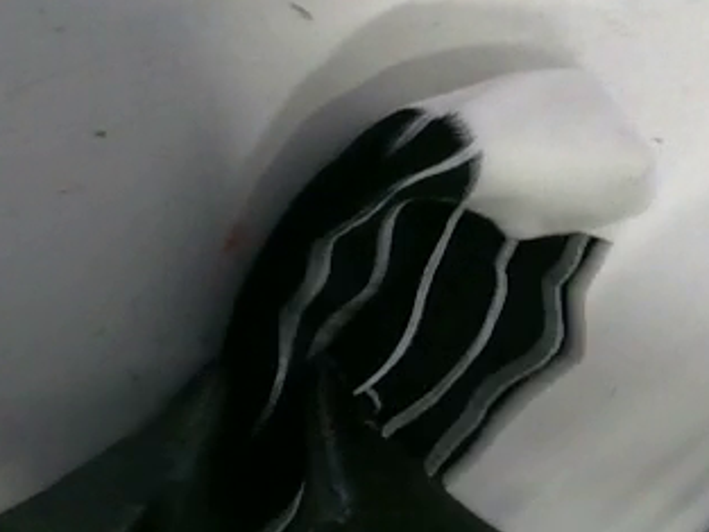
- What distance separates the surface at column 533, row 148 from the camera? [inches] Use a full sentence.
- Looking through the camera, the surface at column 533, row 148 is about 5.7in away.
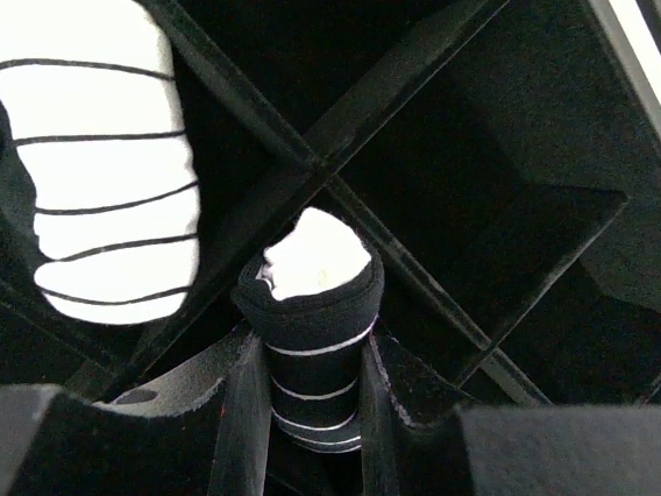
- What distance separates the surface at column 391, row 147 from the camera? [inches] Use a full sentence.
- Looking through the camera, the surface at column 391, row 147 is about 7.1in away.
